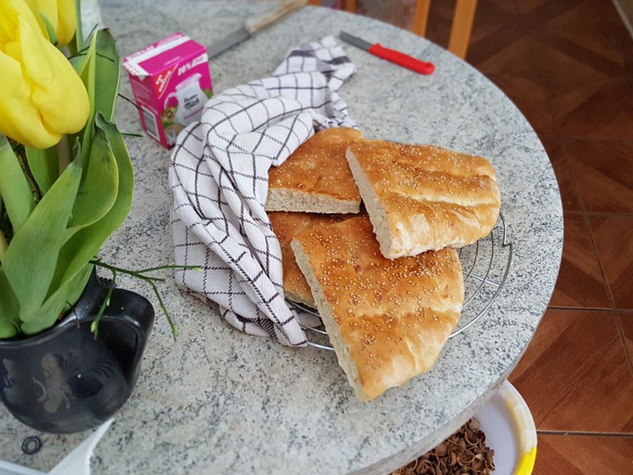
Input: Okay, the bread slice at [380, 303] versus the small yogurt carton: which one's closer to the camera?
1) the small yogurt carton
2) the bread slice
Output: 2
Input: Which is nearest the camera out of the knife at [390, 55] and the kitchen towel at [241, 187]?
1) the kitchen towel
2) the knife
Output: 1
Input: Can I get the width of the knife at [390, 55]?
1) 1.9 cm
2) 3.0 cm
Output: 1
Input: What's the bread slice at [380, 303]'s width?
1) 31.4 cm
2) 104.9 cm
3) 17.2 cm
4) 57.3 cm
Output: 3
Input: Length of the straight line joining the knife at [390, 55] and the kitchen towel at [241, 187]?
1) 46.2 cm
2) 23.9 cm
Output: 1
